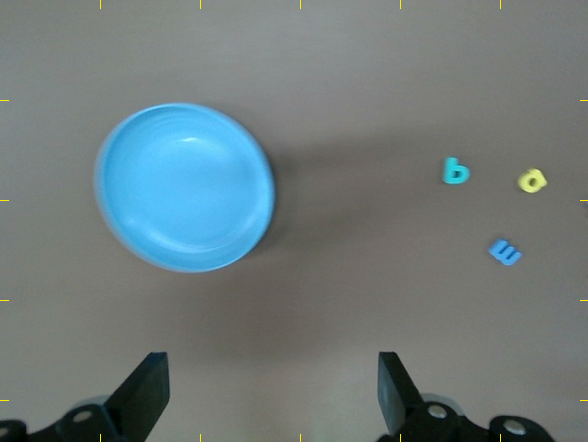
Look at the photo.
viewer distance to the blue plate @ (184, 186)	16.6 inches.
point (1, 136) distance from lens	16.0 inches.
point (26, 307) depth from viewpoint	19.1 inches.
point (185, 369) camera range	20.6 inches.
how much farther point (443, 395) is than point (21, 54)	6.7 inches.
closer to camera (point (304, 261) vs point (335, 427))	Point (304, 261).
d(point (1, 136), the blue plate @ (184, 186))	8.4 inches.
